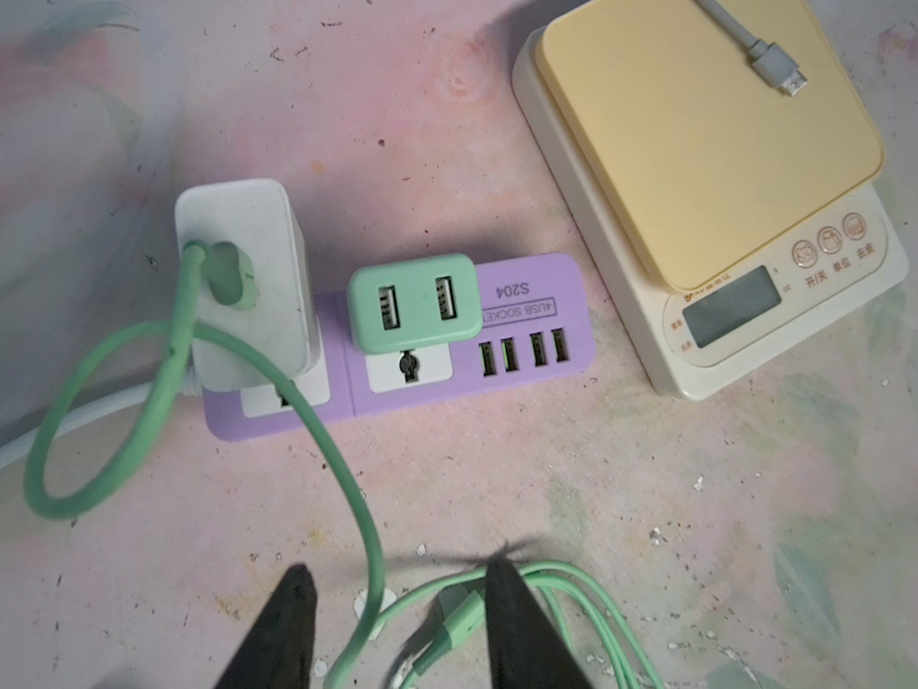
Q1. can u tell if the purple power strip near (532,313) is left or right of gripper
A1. right

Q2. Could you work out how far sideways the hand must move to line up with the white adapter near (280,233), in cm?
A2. left: 3 cm

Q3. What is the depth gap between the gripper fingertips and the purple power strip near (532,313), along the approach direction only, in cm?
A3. about 11 cm

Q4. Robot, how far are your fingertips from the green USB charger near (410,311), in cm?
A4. about 7 cm

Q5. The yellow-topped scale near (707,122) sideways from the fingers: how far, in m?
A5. right: 0.13 m

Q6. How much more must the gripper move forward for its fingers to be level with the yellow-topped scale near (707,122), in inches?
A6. about 6 in

